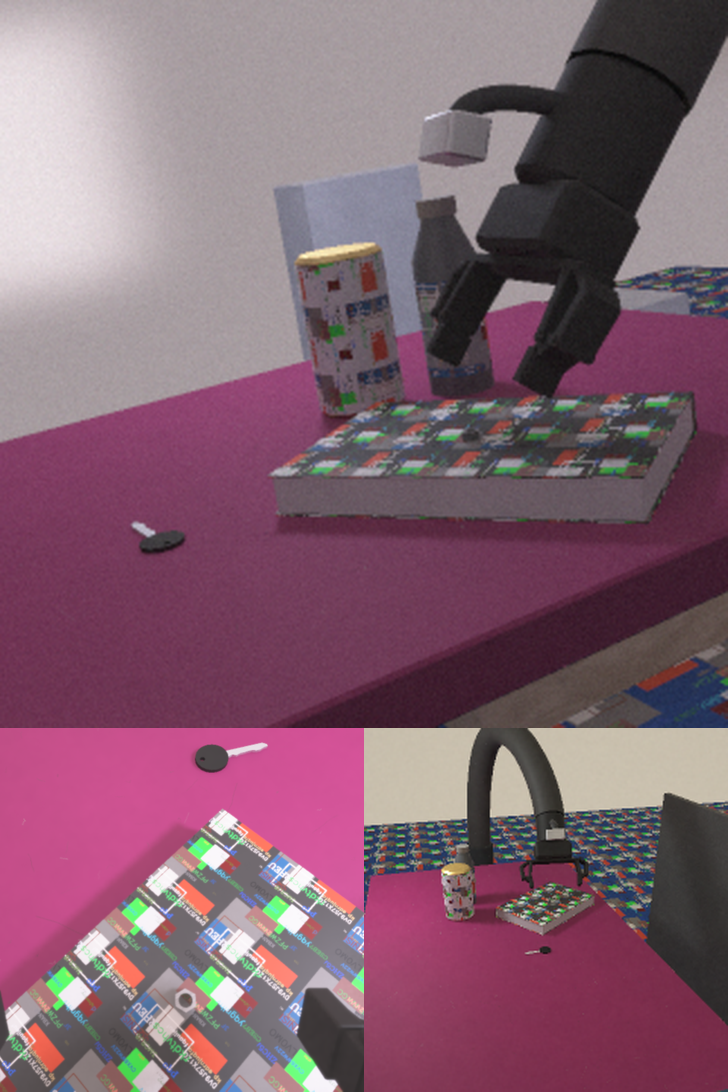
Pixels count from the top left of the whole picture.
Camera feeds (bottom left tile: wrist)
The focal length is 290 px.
Compute the distance along the gripper's forward axis from the finger tips to the key. (Unit: centimeters) -> 16.2 centimetres
sideways and vertical correction to aim the gripper at the key? (Unit: centimeters) -> 5.3 centimetres right and 10.6 centimetres up
